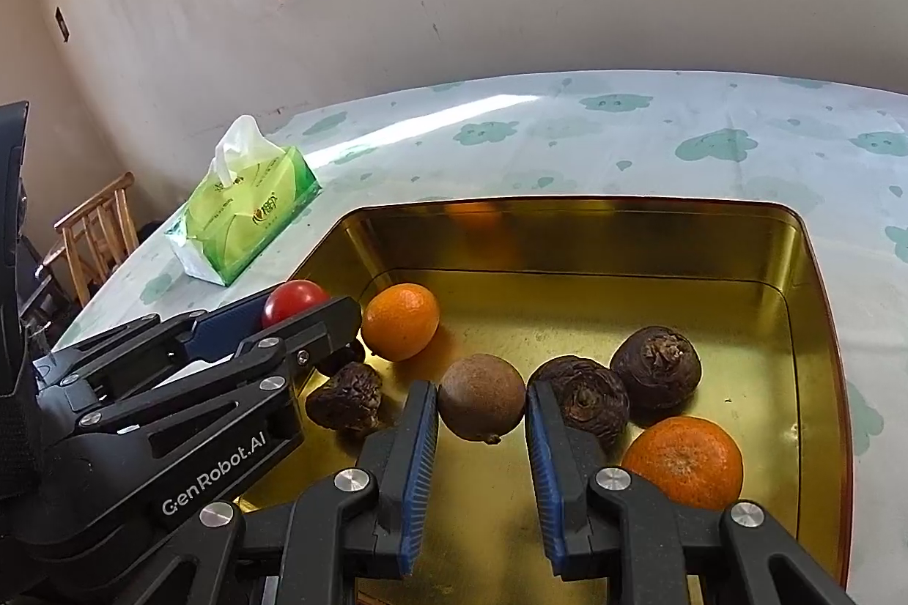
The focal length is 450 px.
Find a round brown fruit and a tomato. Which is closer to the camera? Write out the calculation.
Round brown fruit: at (481, 397), depth ~ 11.0 cm
Tomato: at (293, 299), depth ~ 16.0 cm
Compare the depths: 11.0 < 16.0
Closer to the camera: round brown fruit
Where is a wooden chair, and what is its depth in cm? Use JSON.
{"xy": [95, 228], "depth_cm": 94.6}
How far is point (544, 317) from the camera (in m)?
0.22
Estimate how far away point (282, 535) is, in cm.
6.5
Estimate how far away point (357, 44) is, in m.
0.70
